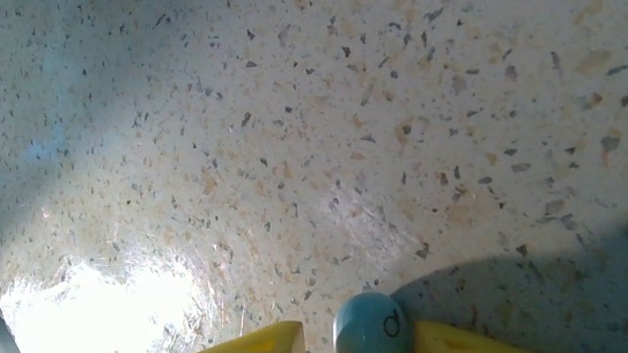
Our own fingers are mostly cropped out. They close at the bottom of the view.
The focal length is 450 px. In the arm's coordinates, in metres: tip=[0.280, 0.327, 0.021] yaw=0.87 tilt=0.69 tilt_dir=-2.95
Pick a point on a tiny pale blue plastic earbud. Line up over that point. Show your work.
Tiny pale blue plastic earbud: at (370, 326)
Where the gripper would land: (357, 344)
Gap right in the image ≈ 0.002 m
Gap up in the image ≈ 0.003 m
Image right, in the arm's axes = (cos(yaw), sin(yaw)) = (cos(0.87), sin(0.87)) = (0.645, 0.764)
Image up, in the arm's axes = (-sin(yaw), cos(yaw)) = (-0.764, 0.645)
Move = gap right × image right + gap up × image up = 0.002 × (0.645, 0.764) + 0.003 × (-0.764, 0.645) = (-0.001, 0.003) m
New position = tip + move = (0.280, 0.327) + (-0.001, 0.003) = (0.279, 0.330) m
Length of the move = √((-0.001)² + 0.003²) = 0.003 m
Lined up before the move (within 0.02 m)? 0.003 < 0.02, so yes
